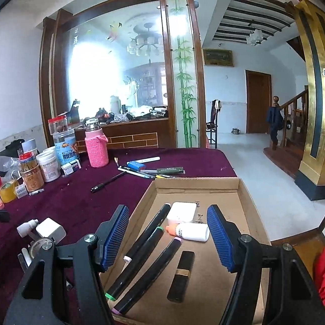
<question>how about the shallow cardboard box at pixel column 250, row 200, is it farther than 8 inches from the camera</question>
<answer>Yes.</answer>
<question>distance from the pink knitted bottle at pixel column 96, row 147 to the maroon table at pixel column 77, row 200? Use a full sentence.</question>
<answer>The distance from the pink knitted bottle at pixel column 96, row 147 to the maroon table at pixel column 77, row 200 is 9.0 inches.</answer>
<question>what depth is the blue eraser at pixel column 136, row 165 at
Use a full sentence.</question>
<answer>The blue eraser at pixel column 136, row 165 sits 20.2 inches from the camera.</answer>
<question>Answer this for the image: the pink knitted bottle at pixel column 96, row 147 closer to the camera than the white block at pixel column 181, row 212?</question>
<answer>No.</answer>
<question>Of the orange cap at pixel column 171, row 230 and pixel column 196, row 138, which lies nearer to the camera? Use a full sentence.</question>
<answer>Comparing the orange cap at pixel column 171, row 230 with pixel column 196, row 138, the nearer to the camera is the orange cap at pixel column 171, row 230.</answer>
<question>Check: the black lipstick tube at pixel column 182, row 272 nearer than 3 inches to camera?</question>
<answer>No.</answer>
<question>please estimate depth for the black pen at pixel column 99, row 186
Use a full sentence.</question>
<answer>The depth of the black pen at pixel column 99, row 186 is 16.3 inches.</answer>
<question>How far would I have to move to get from the black lipstick tube at pixel column 182, row 272 to the blue eraser at pixel column 136, row 165 in a straight line? Use a full sentence.</question>
<answer>A string stretched from the black lipstick tube at pixel column 182, row 272 to the blue eraser at pixel column 136, row 165 would measure 15.7 inches.</answer>
